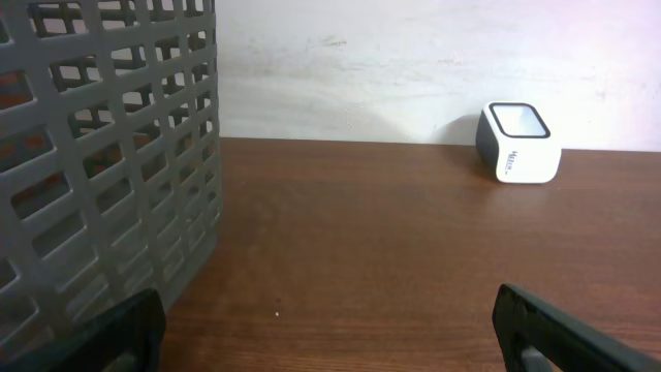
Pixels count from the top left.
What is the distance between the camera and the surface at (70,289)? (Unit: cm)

16.7 centimetres

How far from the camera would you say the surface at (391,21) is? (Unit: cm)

52.9 centimetres

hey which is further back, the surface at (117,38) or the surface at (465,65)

the surface at (465,65)

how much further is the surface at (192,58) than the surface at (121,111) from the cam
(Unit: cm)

4.7 centimetres

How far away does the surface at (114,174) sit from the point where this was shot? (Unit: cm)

18.5 centimetres

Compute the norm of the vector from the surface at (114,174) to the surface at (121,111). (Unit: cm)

3.5 centimetres

